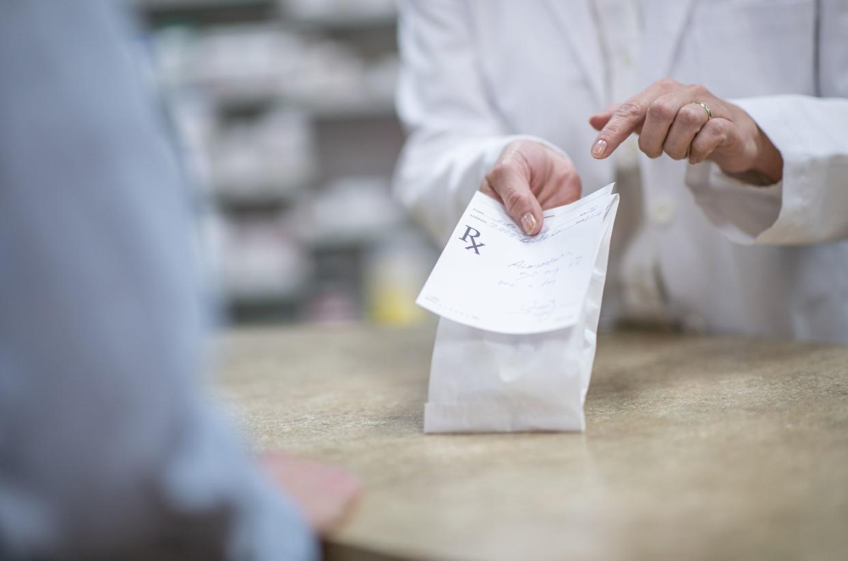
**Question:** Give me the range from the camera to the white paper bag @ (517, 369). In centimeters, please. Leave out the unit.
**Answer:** 78.2

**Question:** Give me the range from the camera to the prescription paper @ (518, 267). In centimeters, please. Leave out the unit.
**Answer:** 83.5

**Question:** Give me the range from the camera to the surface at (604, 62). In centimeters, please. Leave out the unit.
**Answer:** 120.2

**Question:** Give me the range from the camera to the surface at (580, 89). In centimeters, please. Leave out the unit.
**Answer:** 119.2

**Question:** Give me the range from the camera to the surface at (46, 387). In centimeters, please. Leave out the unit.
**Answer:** 57.8

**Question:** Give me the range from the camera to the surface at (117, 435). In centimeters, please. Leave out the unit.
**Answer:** 58.2

